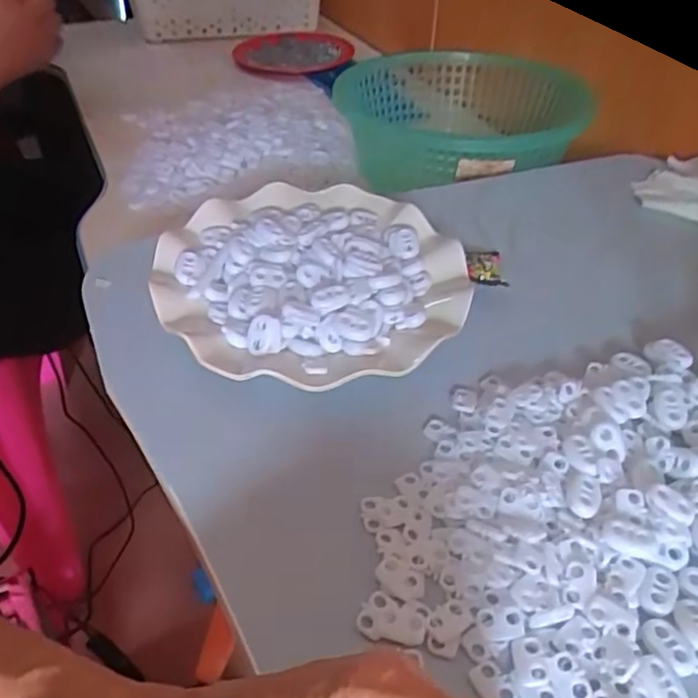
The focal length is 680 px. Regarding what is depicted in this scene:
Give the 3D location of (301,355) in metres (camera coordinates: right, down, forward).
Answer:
(-0.025, 0.003, 0.360)

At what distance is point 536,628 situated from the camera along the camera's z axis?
264 mm

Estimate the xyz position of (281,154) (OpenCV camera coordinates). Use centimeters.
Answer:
(-6.4, -18.5, 64.8)

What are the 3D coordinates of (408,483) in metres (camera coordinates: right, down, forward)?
(0.028, 0.063, 0.317)

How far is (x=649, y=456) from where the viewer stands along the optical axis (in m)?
0.328

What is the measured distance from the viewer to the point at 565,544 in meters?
0.287

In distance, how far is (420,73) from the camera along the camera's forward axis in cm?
68.1

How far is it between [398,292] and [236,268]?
0.320ft

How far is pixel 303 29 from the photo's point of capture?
0.980 m

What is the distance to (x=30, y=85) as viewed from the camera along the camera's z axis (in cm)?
77.7

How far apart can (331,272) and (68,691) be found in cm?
24.5

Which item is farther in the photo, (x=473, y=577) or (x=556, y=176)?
(x=556, y=176)

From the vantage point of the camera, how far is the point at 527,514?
29.7cm

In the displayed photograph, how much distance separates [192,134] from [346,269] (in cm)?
41.0

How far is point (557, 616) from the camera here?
266mm

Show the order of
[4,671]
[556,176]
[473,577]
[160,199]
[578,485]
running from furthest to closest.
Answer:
[160,199]
[556,176]
[578,485]
[473,577]
[4,671]

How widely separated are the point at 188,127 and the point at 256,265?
41.7 centimetres

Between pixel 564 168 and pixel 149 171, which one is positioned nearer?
pixel 564 168

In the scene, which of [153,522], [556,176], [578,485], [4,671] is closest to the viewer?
[4,671]

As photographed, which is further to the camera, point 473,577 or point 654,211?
point 654,211

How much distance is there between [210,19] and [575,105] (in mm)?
604

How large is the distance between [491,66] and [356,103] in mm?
145

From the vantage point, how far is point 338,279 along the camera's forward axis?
0.388m
